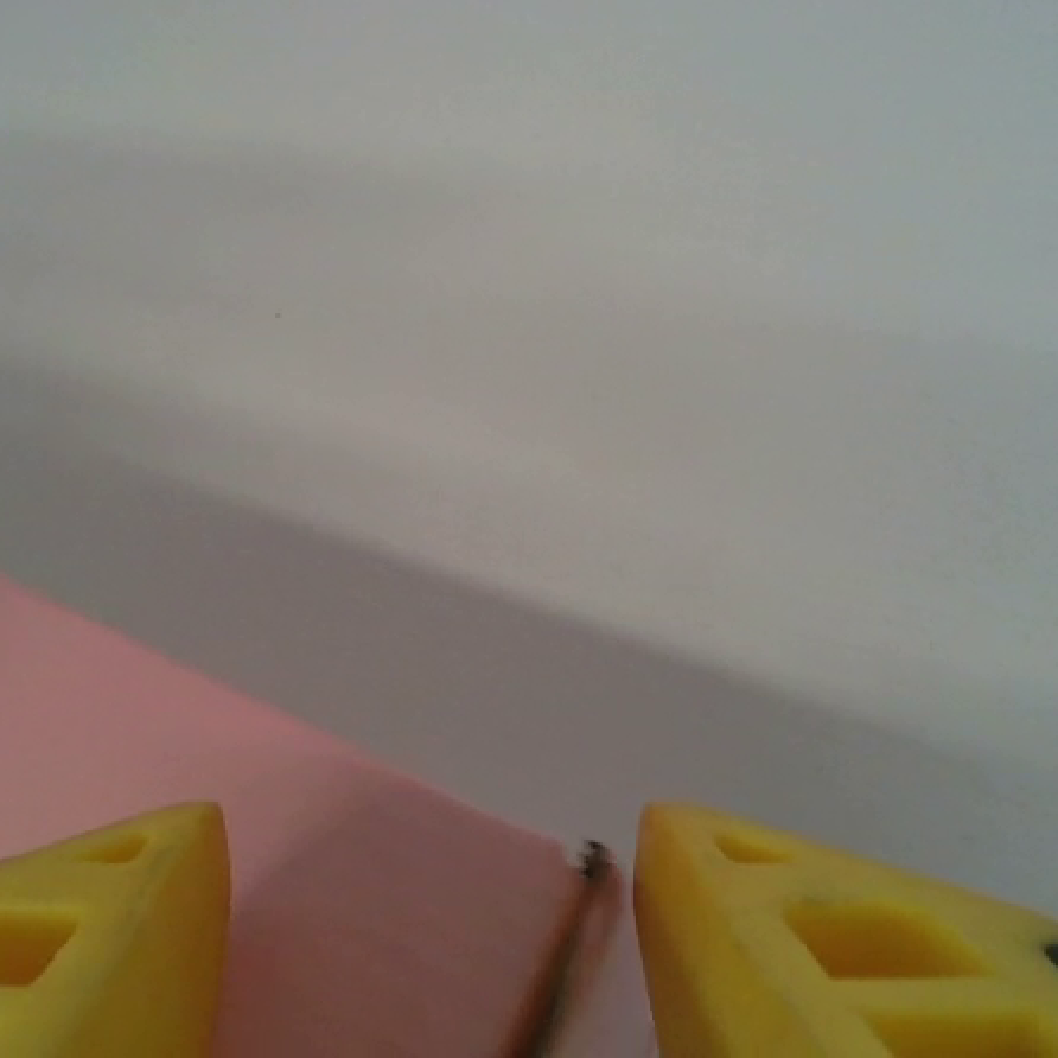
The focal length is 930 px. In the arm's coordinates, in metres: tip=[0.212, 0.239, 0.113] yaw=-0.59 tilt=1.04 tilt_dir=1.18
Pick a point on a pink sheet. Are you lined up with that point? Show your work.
Pink sheet: pixel (366, 940)
Spot straight below the gripper: (462, 851)
Error right in the picture: about -0.010 m
Error up in the picture: about -0.008 m
Picture right, in the arm's axes = (cos(yaw), sin(yaw)) = (cos(-0.59), sin(-0.59)) = (0.831, -0.556)
Picture up, in the arm's axes = (-sin(yaw), cos(yaw)) = (0.556, 0.831)
Move = error right * picture right + error up * picture up = -0.010 * (0.831, -0.556) + (-0.008) * (0.556, 0.831) = (-0.013, -0.001) m
Target = tip + move = (0.212, 0.239) + (-0.013, -0.001) = (0.199, 0.238) m
Length of the move = sqrt((-0.013)^2 + (-0.001)^2) = 0.013 m
Lined up (within 0.02 m)? 0.013 < 0.02, so yes
